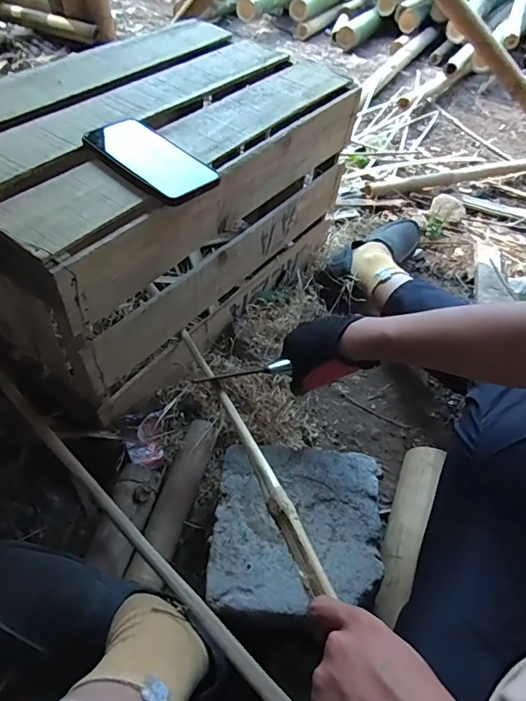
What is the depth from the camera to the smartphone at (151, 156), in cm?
52.7
